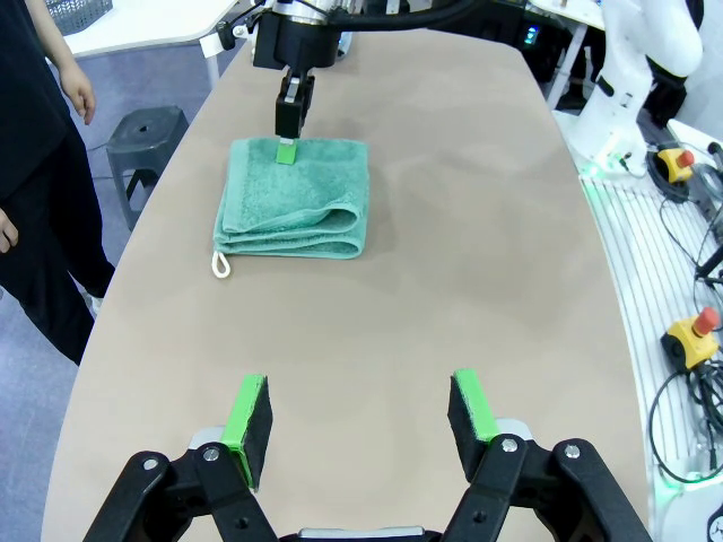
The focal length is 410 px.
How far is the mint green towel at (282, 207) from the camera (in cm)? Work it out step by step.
Physical size ≈ 17.0 cm
Opposite edges: (219, 207), (367, 207)
Apparent size = 367 − 219 = 148 px
Distance = focal length × physical size ÷ apparent size = 410 × 17.0 ÷ 148 = 47.1 cm
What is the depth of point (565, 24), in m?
1.521
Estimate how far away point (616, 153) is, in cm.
74.1
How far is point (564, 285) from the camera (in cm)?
44.4
